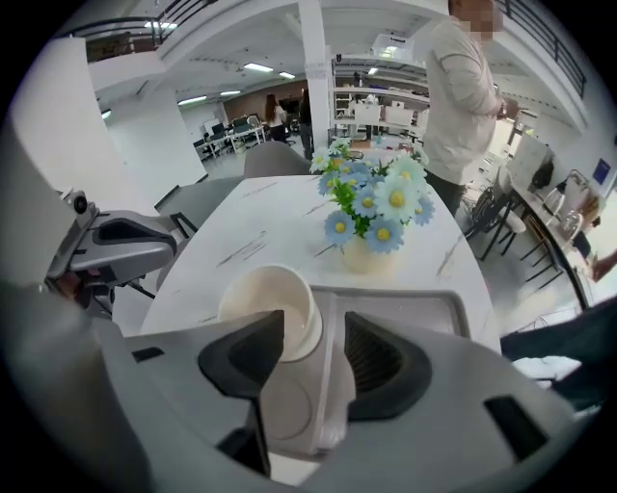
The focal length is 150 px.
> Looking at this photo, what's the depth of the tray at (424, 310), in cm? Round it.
17 cm.
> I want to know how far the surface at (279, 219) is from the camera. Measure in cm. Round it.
34 cm.
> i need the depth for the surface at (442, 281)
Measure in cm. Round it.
20 cm.
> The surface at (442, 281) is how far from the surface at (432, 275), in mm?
23 mm.
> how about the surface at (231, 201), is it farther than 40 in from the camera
No.
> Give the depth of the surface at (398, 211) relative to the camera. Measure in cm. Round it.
10 cm.
